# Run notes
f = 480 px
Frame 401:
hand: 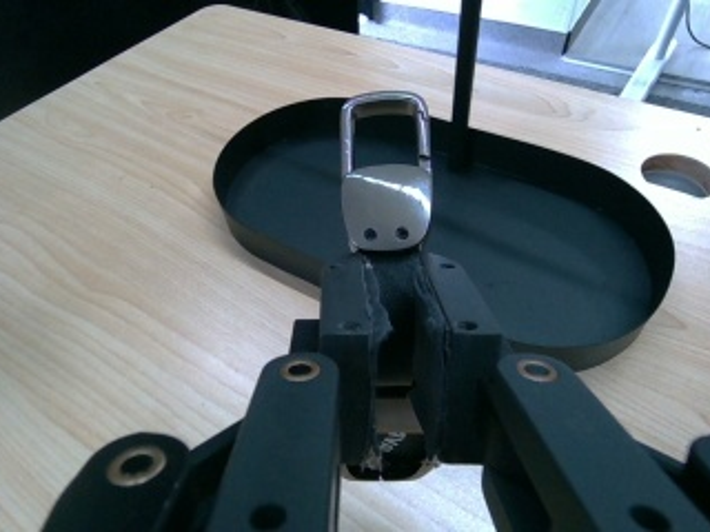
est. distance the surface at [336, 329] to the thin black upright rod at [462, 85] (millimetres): 267
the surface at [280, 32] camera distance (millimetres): 534
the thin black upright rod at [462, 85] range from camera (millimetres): 303
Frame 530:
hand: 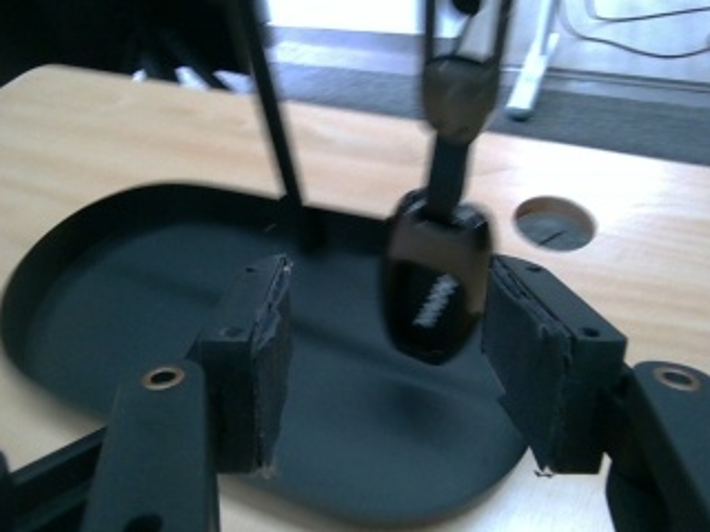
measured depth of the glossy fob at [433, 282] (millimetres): 194
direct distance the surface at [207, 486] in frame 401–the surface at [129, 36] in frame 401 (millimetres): 1300
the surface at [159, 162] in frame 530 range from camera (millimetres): 385
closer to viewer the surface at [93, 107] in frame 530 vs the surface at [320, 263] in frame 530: surface at [320, 263] in frame 530
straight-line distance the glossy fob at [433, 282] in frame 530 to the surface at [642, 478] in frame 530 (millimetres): 132
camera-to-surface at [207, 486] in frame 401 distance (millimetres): 62
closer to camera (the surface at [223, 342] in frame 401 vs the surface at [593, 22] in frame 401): surface at [223, 342] in frame 401
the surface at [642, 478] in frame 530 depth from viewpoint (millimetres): 64
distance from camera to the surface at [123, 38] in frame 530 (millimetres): 1355
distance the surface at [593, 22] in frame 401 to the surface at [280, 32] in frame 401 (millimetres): 1662
